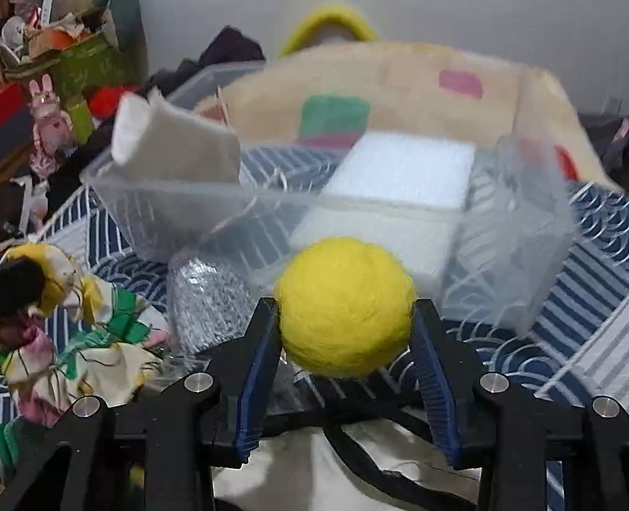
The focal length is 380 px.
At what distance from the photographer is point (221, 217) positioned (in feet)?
0.582

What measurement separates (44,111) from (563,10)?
1.811 m

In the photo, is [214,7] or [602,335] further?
[214,7]

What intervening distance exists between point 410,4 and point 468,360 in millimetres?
1495

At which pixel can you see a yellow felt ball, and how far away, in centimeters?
[345,307], 11.1 centimeters

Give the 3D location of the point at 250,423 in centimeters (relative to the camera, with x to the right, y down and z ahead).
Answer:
(-1.4, 3.6, 7.6)

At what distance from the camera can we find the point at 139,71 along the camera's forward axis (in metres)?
1.590

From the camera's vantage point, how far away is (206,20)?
139.1 centimetres

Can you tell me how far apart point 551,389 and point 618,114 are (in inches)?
70.19

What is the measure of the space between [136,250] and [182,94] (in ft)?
0.398

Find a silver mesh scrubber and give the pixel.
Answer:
[208,303]

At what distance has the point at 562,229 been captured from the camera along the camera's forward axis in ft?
0.375

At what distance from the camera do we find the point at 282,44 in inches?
55.82

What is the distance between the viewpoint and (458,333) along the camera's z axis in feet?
0.574

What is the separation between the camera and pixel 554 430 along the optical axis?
0.061m

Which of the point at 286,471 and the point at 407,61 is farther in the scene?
the point at 407,61

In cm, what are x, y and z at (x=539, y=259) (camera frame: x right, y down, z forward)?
(8.4, 0.3, 12.7)

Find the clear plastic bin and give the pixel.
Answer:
(515,266)

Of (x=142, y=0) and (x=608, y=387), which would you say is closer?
(x=608, y=387)

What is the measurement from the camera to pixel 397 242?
149 mm
